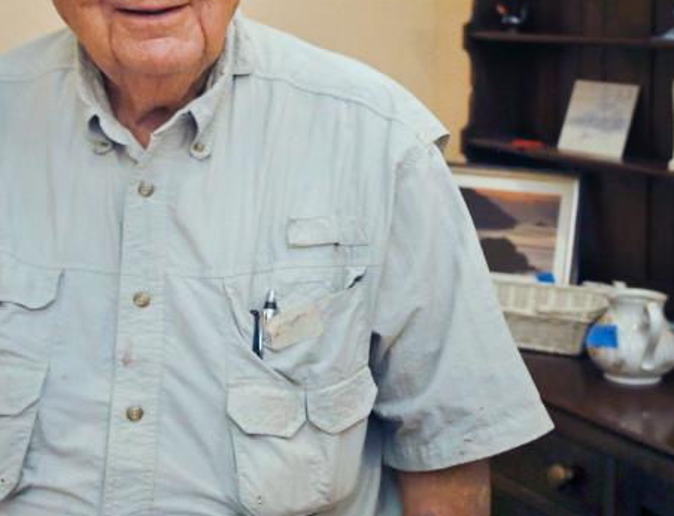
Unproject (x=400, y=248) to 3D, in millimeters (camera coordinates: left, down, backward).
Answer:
(-72, -11, -1507)

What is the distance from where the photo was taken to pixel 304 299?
4.81 feet

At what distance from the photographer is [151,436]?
144cm

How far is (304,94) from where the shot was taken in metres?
1.55

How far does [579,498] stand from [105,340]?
1.08 metres

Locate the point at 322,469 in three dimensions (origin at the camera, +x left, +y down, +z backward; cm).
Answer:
(2, 23, -145)

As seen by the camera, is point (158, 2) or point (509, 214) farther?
point (509, 214)

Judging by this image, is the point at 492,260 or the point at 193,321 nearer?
the point at 193,321

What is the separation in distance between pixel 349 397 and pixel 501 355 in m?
0.19

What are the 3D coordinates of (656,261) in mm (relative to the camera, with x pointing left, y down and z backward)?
(-665, 8, -2761)

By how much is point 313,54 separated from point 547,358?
3.76 feet

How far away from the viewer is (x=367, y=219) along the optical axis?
1499 millimetres

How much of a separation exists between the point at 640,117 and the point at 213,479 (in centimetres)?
163

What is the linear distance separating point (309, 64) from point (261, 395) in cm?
41

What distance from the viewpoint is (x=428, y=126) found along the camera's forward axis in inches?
61.2

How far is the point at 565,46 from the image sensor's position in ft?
9.72

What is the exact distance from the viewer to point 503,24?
299cm

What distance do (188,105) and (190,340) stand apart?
27cm

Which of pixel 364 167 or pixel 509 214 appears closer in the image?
pixel 364 167

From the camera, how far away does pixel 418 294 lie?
1.51 meters

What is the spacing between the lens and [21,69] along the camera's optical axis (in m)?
1.65
